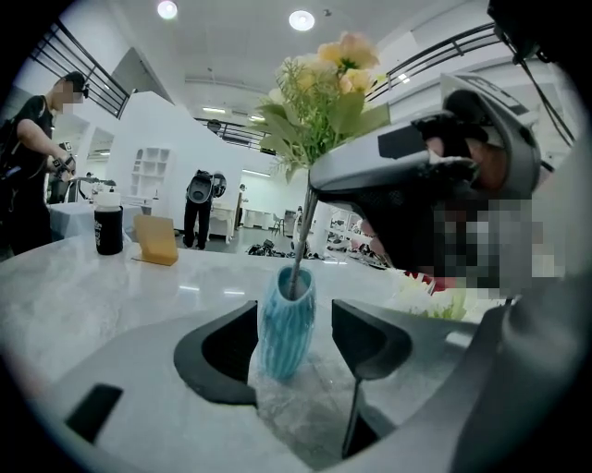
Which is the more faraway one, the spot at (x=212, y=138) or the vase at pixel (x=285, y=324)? The spot at (x=212, y=138).
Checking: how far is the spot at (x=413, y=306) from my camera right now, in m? Approx. 0.29 m.
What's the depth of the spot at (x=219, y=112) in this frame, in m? Approx. 5.30 m.
